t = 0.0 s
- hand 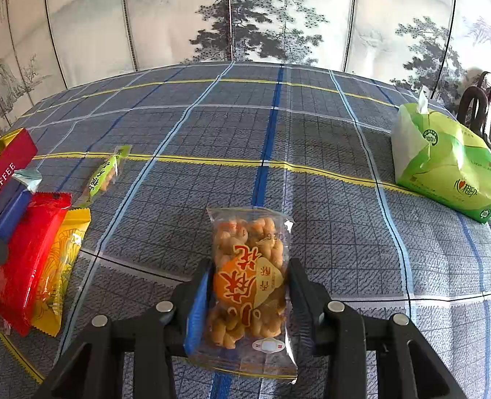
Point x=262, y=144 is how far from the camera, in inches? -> 8.1 inches
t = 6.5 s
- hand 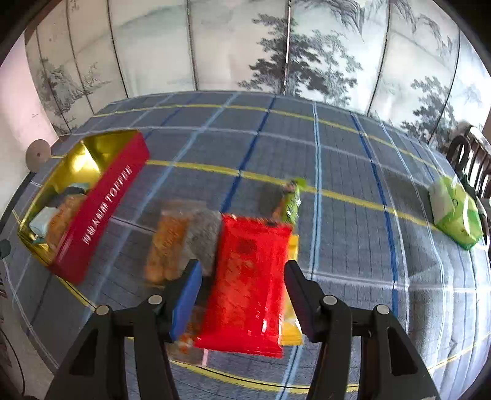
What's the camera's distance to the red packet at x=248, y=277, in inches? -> 5.0 inches
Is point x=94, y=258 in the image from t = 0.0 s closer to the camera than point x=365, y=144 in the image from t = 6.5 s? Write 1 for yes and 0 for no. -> 1
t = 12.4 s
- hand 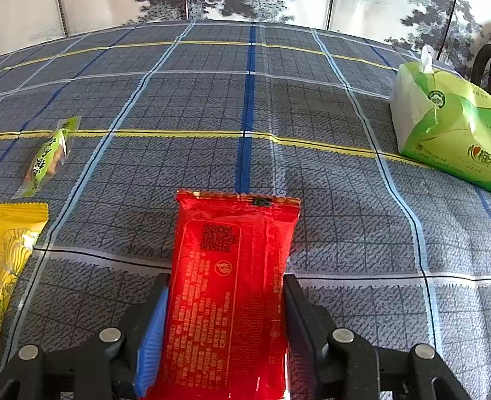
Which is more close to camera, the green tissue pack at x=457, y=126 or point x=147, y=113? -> The green tissue pack at x=457, y=126
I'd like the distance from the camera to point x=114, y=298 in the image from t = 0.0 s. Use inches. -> 4.3 inches
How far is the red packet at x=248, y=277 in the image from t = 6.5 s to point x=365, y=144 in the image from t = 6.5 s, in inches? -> 13.7 inches
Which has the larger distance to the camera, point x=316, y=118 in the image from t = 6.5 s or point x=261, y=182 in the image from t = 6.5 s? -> Point x=316, y=118 in the image from t = 6.5 s
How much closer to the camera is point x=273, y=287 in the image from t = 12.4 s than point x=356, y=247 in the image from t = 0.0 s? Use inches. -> 1.0 inches
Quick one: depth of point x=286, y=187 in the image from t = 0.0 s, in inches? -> 6.6 inches
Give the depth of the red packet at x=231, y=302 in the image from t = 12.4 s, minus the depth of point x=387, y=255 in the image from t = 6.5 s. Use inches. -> -2.5 inches
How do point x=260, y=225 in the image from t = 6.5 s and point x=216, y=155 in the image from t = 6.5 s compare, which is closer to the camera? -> Point x=260, y=225 in the image from t = 6.5 s
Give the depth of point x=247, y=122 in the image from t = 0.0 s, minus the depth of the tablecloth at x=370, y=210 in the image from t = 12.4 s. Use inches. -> 3.0 inches
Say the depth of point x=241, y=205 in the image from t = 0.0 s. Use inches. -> 6.2 inches
